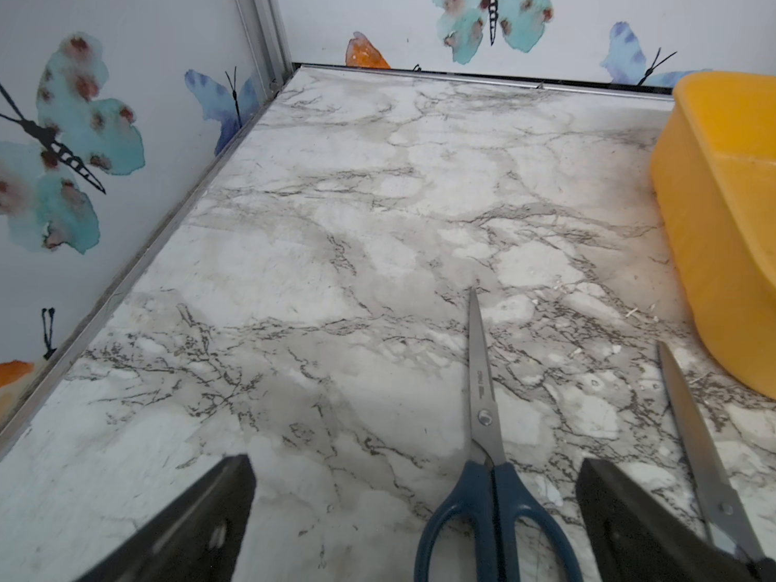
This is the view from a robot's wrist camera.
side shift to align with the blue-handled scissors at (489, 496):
34 mm right
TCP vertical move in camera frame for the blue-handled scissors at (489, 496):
down
